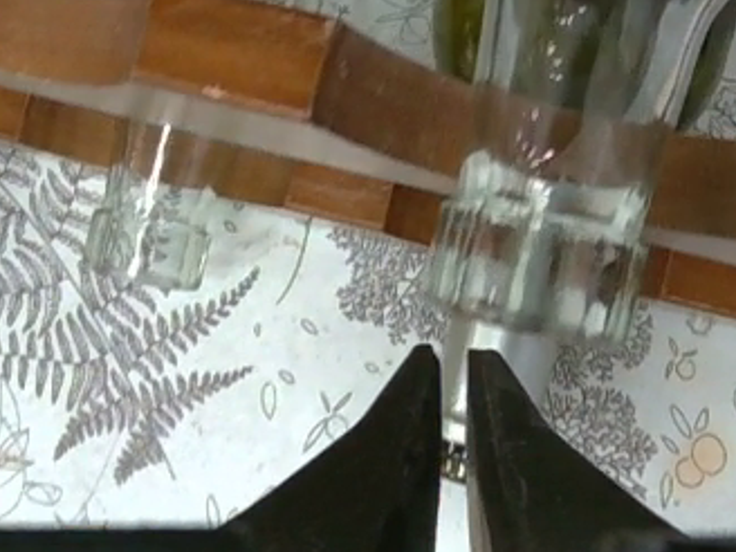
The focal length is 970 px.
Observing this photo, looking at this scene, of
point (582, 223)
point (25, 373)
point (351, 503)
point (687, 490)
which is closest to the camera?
point (351, 503)

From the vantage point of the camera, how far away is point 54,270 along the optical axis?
292mm

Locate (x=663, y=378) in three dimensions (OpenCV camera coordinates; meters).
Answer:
(0.084, 0.029, 0.270)

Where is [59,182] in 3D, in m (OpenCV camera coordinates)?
(-0.090, -0.028, 0.294)

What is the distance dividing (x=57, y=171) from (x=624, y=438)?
0.182m

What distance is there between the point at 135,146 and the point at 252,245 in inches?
1.94

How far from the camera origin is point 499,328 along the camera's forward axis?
5.34 inches

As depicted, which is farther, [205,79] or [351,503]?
[205,79]

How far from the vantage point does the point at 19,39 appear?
0.158m

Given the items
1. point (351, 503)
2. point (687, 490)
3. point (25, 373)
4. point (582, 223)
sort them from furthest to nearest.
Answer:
point (25, 373) > point (687, 490) > point (582, 223) > point (351, 503)

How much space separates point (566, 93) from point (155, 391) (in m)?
0.188

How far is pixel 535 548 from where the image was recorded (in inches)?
3.01

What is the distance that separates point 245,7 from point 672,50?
58 millimetres

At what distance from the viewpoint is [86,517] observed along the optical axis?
0.285 m

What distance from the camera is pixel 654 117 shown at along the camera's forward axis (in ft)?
0.426

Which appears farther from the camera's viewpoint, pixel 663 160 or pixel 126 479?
pixel 126 479

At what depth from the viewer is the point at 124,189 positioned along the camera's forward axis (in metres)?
0.252

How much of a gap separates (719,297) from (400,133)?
0.121 metres

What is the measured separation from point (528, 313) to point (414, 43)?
6.36 inches

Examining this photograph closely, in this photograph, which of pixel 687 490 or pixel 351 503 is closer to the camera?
pixel 351 503

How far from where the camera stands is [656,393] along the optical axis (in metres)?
0.270

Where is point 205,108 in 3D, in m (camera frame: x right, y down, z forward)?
(-0.023, -0.024, 0.141)

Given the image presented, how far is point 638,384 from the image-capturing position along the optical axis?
0.271 metres
